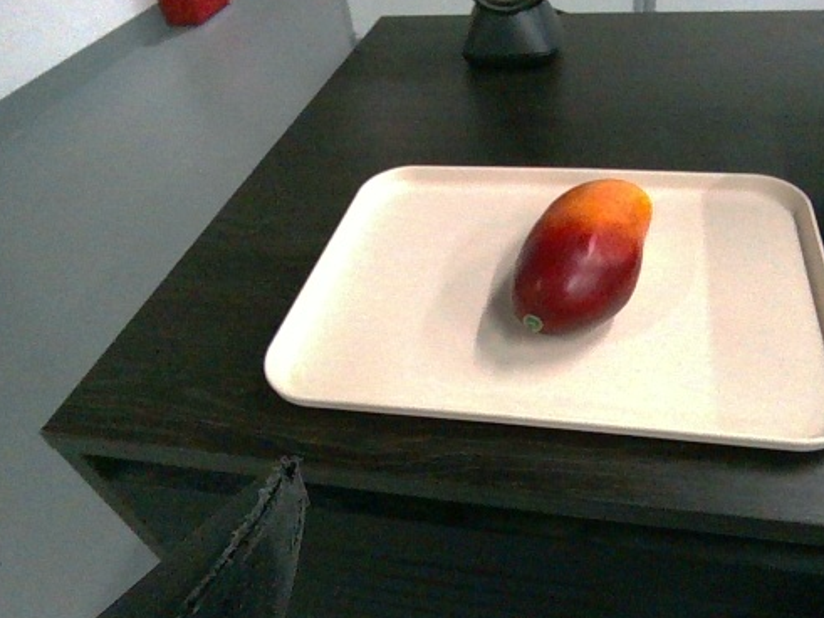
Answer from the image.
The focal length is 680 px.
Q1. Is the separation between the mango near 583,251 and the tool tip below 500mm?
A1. Yes

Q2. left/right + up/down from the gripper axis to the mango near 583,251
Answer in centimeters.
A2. 3.0 right / 7.7 down

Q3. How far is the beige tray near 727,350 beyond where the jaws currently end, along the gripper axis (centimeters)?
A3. 22.4

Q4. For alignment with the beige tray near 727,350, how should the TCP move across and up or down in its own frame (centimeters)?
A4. 10.8 right / 12.8 down

